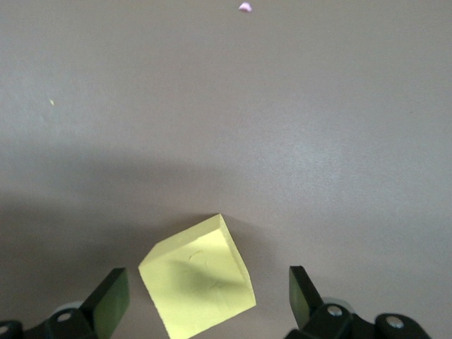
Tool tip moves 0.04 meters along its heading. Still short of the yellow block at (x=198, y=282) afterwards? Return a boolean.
False
